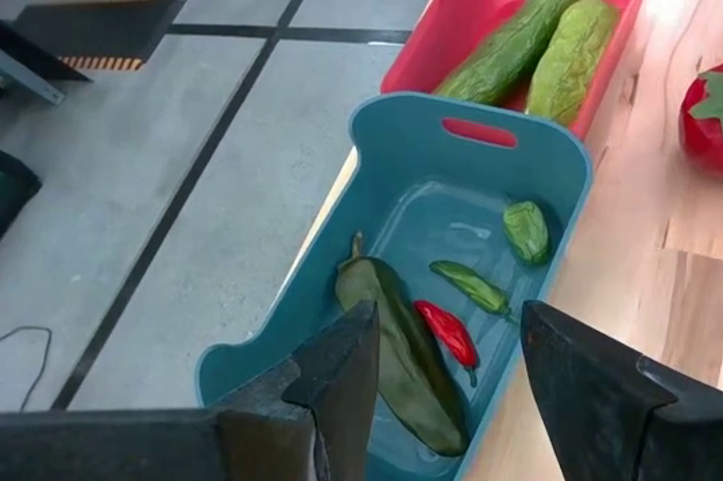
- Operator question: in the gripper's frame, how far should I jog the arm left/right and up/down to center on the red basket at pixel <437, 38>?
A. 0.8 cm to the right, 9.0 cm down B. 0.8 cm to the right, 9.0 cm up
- B. 0.8 cm to the right, 9.0 cm up
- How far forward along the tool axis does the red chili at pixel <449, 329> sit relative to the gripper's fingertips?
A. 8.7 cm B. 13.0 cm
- B. 13.0 cm
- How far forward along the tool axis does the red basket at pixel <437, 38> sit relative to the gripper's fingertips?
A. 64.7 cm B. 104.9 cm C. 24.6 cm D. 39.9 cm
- C. 24.6 cm
